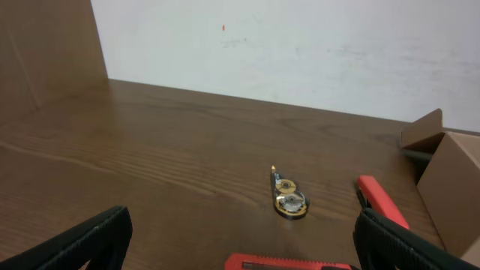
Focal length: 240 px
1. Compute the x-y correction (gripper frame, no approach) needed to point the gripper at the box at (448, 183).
Move 0.260 m right and 0.114 m down.
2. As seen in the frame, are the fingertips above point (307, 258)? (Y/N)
Y.
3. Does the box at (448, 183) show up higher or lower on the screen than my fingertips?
The box at (448, 183) is higher in the photo.
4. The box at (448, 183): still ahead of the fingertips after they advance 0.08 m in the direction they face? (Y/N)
Y
